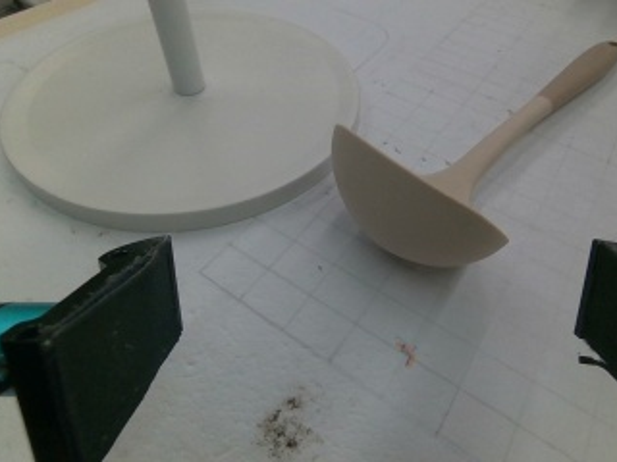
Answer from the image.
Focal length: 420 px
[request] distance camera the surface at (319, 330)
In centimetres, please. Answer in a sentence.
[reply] In camera coordinates, the surface at (319, 330) has a depth of 17.6 cm.
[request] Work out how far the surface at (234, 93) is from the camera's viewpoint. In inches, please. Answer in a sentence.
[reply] Seen from the camera, the surface at (234, 93) lies at a depth of 10.4 in.
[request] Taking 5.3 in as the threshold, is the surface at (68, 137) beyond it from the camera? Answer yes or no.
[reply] yes
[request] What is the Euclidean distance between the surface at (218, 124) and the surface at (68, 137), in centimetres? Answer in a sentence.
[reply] The distance from the surface at (218, 124) to the surface at (68, 137) is 8.1 cm.
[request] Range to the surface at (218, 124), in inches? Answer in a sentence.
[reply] From the lens, the surface at (218, 124) is about 9.7 in away.
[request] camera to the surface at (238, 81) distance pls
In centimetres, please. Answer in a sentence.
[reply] The distance from the camera to the surface at (238, 81) is 27.2 cm.
